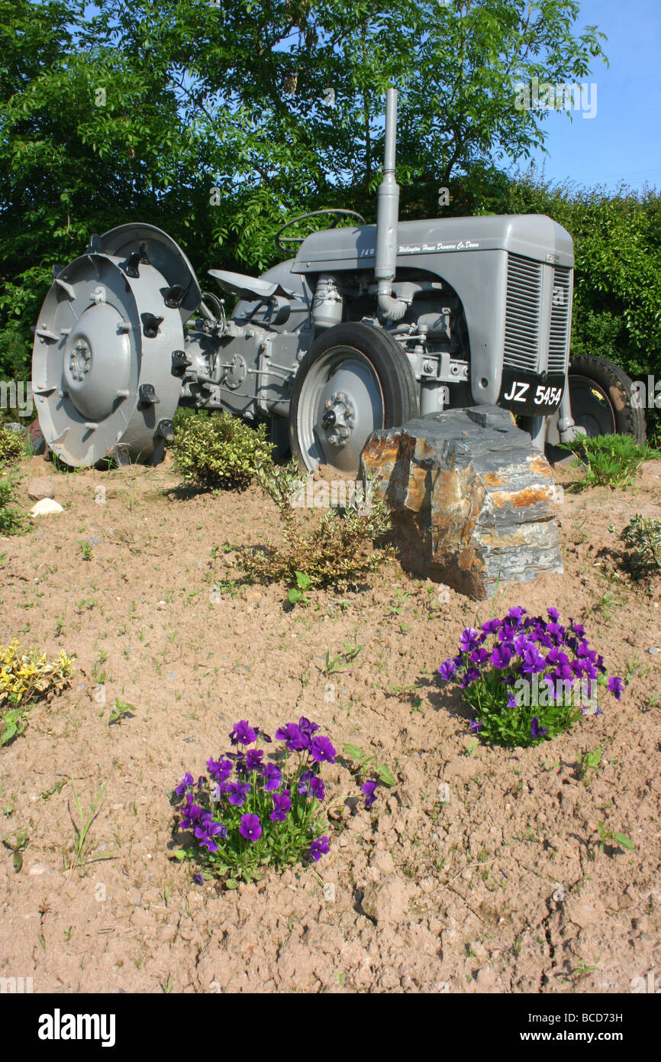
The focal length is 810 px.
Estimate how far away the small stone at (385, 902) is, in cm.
230.9
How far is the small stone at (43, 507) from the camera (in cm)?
546.9
